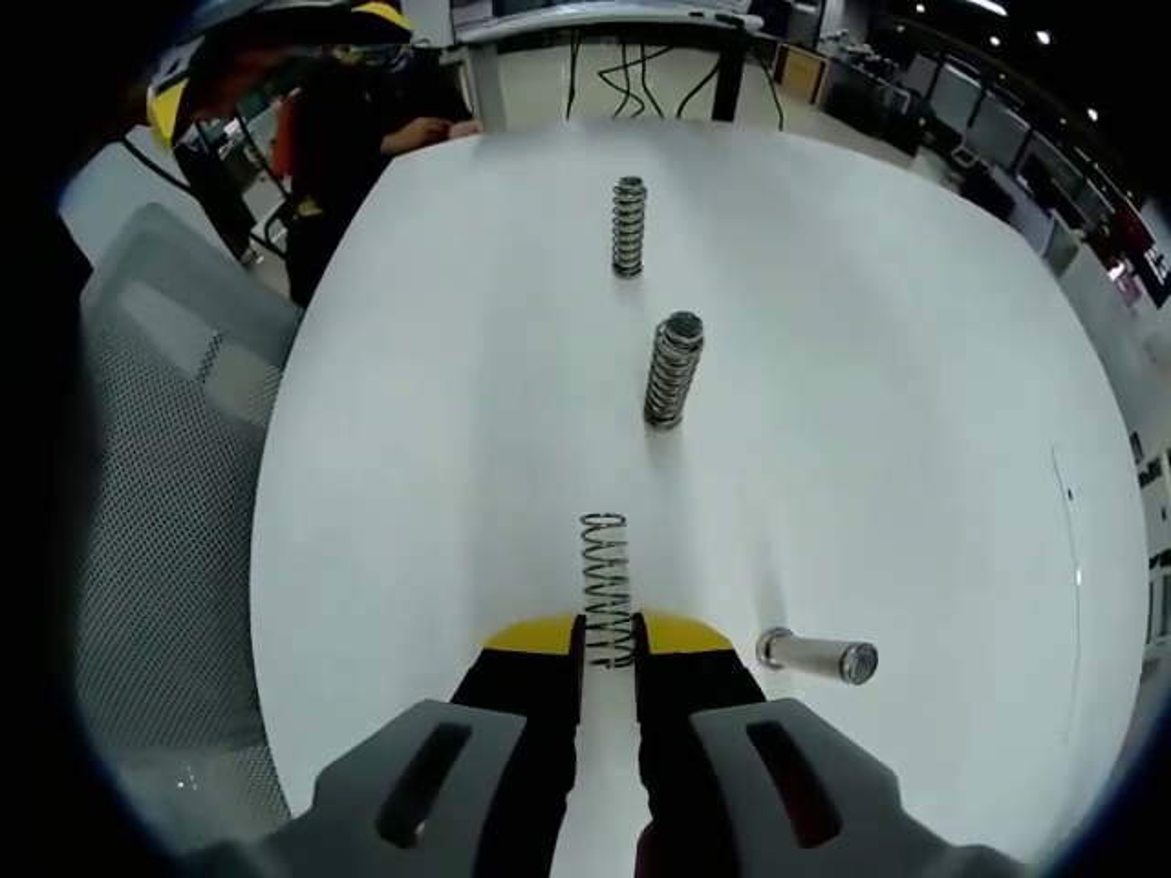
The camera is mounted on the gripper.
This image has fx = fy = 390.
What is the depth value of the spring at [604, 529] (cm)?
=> Approx. 14.4 centimetres.
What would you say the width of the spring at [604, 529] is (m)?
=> Approx. 0.016 metres.
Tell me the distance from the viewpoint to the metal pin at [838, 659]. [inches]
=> Approx. 3.0 inches.
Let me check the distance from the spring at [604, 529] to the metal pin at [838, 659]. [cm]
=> Approx. 9.4 centimetres.
